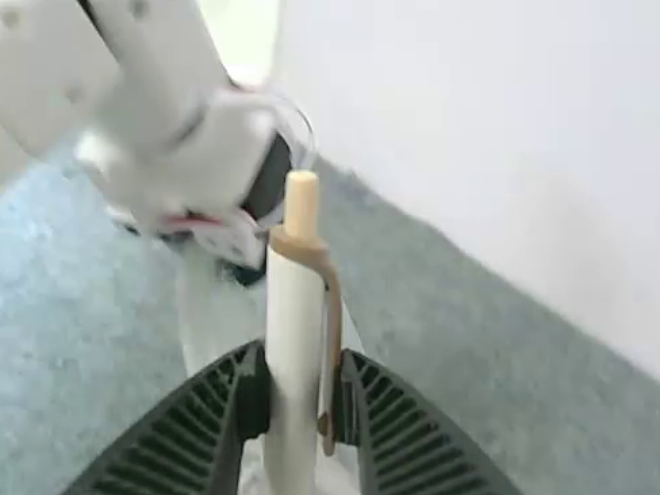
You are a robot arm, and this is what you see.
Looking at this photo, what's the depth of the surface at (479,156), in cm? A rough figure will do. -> 52 centimetres
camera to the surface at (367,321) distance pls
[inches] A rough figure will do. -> 19 inches
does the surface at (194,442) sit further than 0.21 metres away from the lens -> nope
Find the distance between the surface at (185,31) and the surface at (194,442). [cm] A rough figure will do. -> 12 centimetres
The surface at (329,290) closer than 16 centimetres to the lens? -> yep
